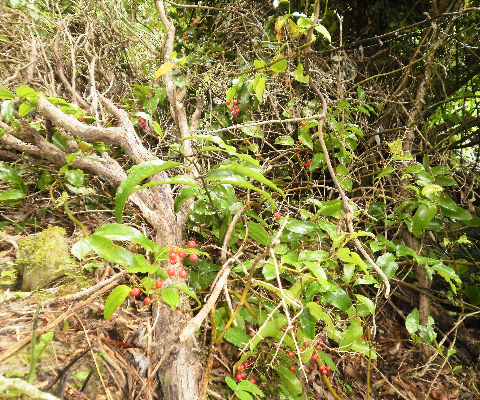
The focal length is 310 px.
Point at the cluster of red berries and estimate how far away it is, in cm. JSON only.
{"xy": [182, 253], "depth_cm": 54.0}
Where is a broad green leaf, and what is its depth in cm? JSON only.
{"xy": [137, 179], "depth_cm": 49.9}
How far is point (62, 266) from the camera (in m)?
0.72
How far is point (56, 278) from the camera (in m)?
0.70
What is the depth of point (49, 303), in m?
0.62
